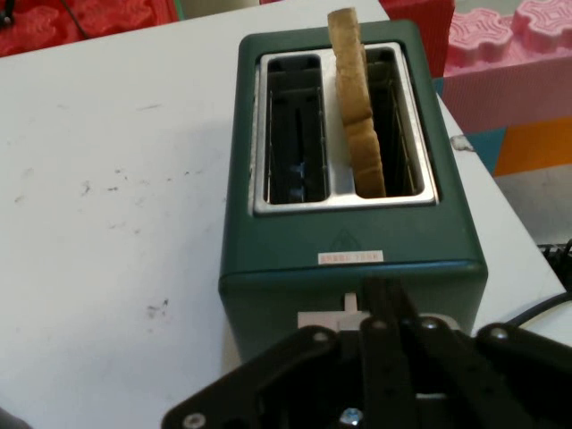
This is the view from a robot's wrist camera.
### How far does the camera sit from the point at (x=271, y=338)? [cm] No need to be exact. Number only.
29

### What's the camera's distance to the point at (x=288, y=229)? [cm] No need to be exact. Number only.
27

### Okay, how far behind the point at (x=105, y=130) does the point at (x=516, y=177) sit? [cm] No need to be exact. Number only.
67

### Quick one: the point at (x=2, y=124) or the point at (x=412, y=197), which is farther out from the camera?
point at (x=2, y=124)

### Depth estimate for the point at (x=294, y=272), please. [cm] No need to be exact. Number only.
25

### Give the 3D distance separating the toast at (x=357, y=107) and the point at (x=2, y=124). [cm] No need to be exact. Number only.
48

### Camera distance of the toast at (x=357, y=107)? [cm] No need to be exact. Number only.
27

